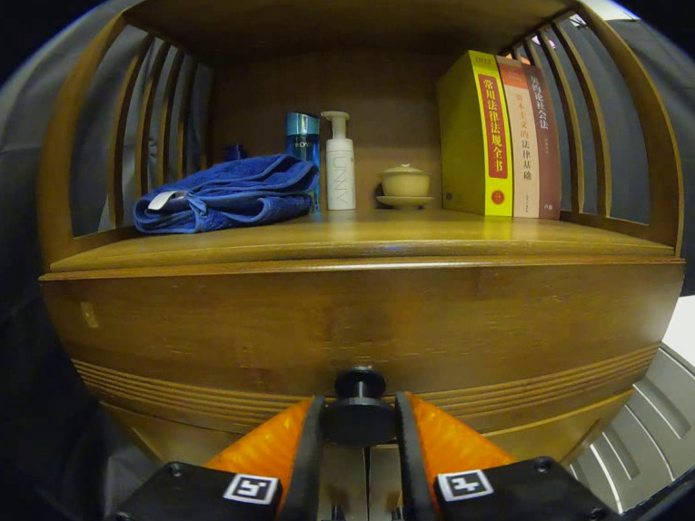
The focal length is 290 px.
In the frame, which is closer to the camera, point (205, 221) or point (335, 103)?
point (205, 221)

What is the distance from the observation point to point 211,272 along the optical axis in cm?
13.2

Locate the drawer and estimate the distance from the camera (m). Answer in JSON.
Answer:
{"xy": [362, 323], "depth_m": 0.135}

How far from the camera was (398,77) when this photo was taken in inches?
17.67

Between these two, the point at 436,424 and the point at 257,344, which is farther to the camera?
the point at 257,344

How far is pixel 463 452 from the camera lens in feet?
0.25

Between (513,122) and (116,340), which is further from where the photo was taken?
(513,122)

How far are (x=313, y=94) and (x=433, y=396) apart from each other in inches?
22.49

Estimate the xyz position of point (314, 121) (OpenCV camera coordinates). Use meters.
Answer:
(-0.054, -0.253, 0.411)

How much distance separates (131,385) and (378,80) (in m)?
0.63

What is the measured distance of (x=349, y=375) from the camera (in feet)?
0.45

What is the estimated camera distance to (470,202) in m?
0.37

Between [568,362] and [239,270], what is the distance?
0.680 feet

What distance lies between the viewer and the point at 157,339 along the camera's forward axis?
0.464ft

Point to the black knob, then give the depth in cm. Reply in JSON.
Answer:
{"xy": [360, 407], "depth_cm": 11.1}

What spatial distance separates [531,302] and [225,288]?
15.6cm

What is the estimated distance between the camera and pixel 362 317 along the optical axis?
0.441ft

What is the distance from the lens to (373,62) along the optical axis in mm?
449

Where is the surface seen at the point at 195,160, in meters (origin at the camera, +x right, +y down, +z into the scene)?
(-0.274, -0.211, 0.448)
